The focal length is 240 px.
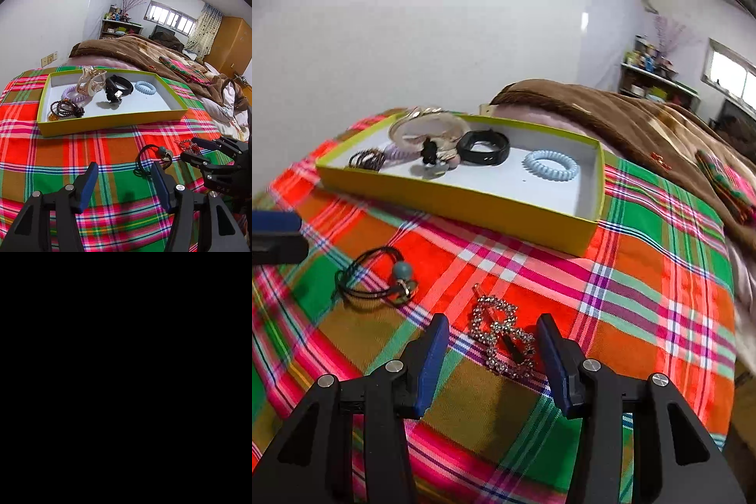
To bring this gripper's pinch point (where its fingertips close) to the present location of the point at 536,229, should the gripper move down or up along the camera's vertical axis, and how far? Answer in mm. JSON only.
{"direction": "up", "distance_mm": 56}

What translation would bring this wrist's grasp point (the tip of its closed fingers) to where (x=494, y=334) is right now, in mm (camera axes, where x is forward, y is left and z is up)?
(-7, -1, -2)

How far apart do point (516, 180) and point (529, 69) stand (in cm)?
129.2

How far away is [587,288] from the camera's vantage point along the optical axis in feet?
0.48

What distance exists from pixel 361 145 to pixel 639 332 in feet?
1.13

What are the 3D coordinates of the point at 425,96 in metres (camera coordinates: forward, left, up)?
(0.840, 0.333, 0.683)

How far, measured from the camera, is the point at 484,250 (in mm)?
162

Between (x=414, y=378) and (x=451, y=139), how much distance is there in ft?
0.84

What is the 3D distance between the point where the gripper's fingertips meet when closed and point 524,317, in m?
0.02

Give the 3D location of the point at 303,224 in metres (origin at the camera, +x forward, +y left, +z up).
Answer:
(0.173, 0.197, 0.030)

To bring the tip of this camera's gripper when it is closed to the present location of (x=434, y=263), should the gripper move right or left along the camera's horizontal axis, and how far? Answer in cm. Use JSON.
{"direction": "left", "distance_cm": 3.9}

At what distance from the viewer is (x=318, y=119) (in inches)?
22.74

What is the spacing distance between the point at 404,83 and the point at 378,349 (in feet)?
3.38

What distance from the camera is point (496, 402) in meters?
0.10

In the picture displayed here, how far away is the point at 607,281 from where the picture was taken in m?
0.15

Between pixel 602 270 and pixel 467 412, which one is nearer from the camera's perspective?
pixel 467 412

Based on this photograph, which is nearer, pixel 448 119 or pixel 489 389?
pixel 489 389

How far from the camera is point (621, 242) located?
0.563 feet

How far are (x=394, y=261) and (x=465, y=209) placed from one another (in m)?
0.06

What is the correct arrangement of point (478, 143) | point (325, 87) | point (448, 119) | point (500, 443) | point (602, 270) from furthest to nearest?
point (325, 87), point (478, 143), point (448, 119), point (602, 270), point (500, 443)

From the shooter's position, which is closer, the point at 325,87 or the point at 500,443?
the point at 500,443

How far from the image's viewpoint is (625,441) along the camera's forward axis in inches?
3.25

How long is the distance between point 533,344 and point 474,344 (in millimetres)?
32

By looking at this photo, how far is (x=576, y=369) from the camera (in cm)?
7.7

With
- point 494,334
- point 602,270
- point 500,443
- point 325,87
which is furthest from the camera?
point 325,87

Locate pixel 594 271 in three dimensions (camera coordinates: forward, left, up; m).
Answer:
(0.153, -0.061, -0.013)

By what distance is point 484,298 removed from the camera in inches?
5.38
